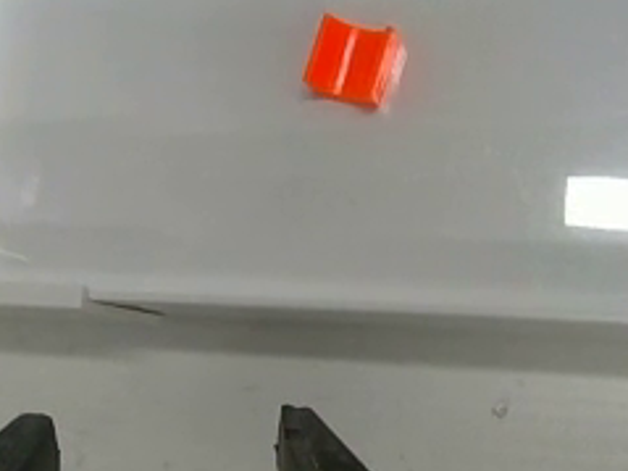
The estimated width of the small orange lego is 0.8 inches.
The camera is separated from the small orange lego by 8.8 inches.
